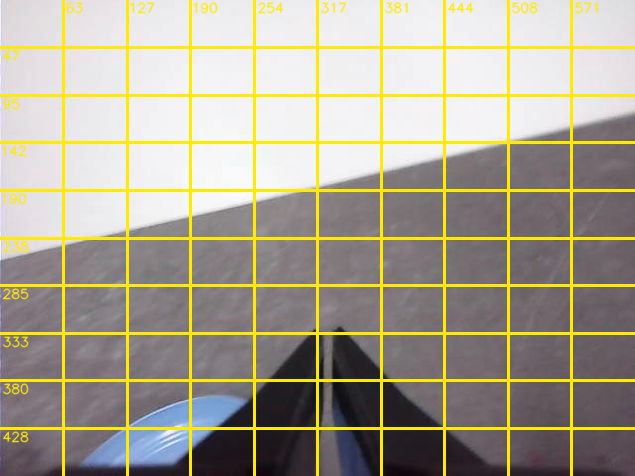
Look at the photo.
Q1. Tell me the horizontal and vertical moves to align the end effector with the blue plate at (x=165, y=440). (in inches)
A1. Left: 5.3 inches / down: 8.9 inches

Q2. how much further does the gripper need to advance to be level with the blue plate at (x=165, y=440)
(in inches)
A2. Around 7.3 inches

